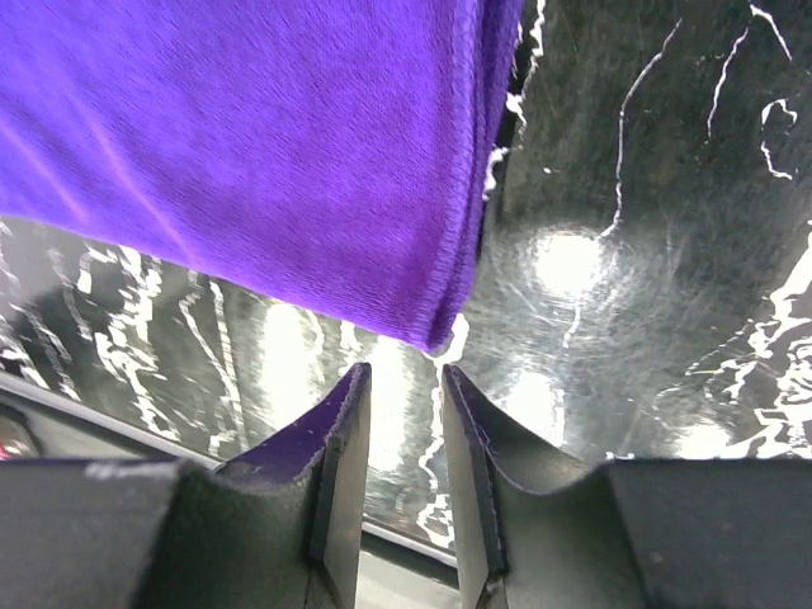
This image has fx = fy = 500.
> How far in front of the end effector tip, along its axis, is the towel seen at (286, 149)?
Around 0.083m.
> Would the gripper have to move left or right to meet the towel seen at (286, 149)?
Left.
